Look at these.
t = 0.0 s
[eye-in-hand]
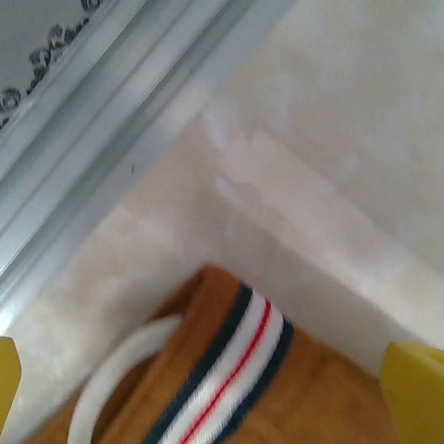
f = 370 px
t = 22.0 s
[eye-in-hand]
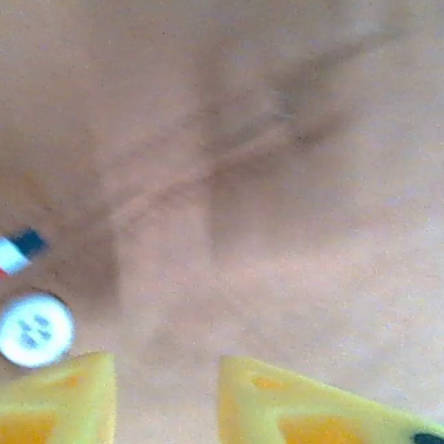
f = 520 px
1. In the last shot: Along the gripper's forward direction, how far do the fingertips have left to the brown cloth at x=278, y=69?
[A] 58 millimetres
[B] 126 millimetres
A
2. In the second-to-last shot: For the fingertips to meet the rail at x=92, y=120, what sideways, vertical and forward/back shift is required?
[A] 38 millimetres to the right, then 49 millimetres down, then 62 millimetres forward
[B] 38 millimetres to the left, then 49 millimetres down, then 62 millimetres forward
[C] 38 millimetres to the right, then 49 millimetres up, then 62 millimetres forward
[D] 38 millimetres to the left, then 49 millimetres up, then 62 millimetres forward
D
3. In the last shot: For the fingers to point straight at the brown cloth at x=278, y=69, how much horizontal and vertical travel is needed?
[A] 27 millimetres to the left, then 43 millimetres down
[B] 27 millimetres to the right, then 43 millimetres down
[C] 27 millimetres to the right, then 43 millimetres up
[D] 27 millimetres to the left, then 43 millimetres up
C
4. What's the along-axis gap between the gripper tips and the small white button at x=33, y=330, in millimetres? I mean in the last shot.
20 millimetres
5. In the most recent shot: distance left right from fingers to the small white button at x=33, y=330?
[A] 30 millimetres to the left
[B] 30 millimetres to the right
A
